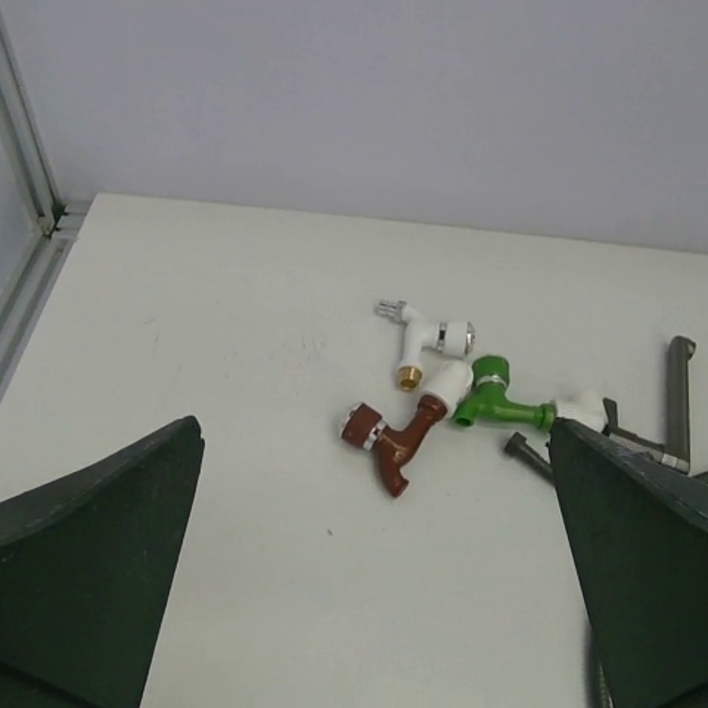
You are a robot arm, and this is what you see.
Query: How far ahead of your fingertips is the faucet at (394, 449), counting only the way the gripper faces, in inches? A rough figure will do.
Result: roughly 7 in
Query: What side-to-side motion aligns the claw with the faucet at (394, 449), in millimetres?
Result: right: 12 mm
